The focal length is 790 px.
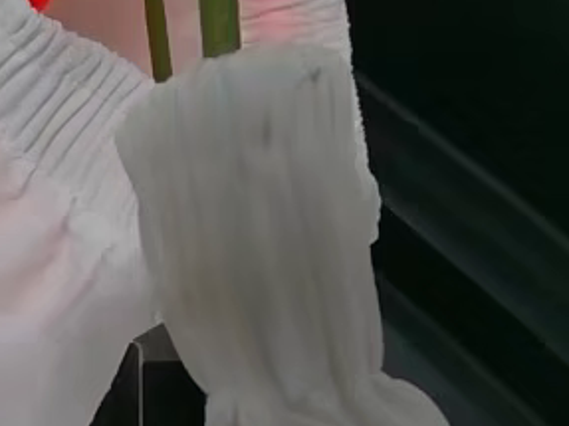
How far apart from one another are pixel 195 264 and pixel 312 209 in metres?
0.010

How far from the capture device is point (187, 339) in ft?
0.211

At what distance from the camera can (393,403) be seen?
64mm

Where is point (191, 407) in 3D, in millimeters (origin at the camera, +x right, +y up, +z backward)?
(-8, -16, -64)

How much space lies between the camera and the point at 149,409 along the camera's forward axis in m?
0.062

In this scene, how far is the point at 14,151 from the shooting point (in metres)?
0.117

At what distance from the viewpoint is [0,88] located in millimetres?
116

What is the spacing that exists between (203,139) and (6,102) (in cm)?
6.4

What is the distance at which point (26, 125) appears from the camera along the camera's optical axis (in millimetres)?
116

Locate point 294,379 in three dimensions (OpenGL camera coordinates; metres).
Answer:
(0.001, -0.013, -0.063)

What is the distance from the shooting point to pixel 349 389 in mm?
63

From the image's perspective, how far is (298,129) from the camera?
0.064m

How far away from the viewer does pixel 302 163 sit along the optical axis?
63mm

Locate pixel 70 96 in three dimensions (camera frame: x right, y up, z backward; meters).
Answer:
(-0.033, 0.018, -0.118)
